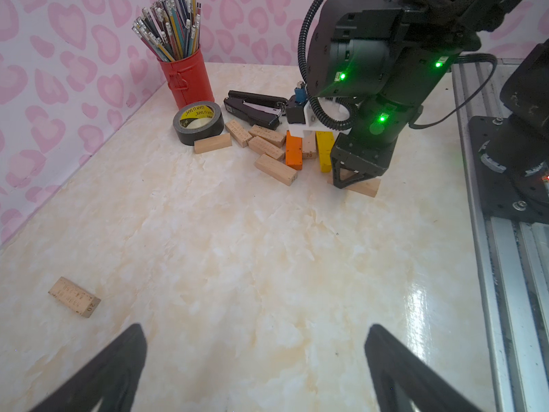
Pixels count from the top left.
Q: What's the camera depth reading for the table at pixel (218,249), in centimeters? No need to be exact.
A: 34
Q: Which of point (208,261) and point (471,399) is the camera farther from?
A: point (208,261)
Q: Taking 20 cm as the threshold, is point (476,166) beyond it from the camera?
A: yes
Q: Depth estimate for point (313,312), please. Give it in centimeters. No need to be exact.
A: 28
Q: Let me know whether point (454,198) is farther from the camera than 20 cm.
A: yes
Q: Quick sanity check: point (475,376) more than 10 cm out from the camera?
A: yes
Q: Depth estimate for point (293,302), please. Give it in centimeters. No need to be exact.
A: 29
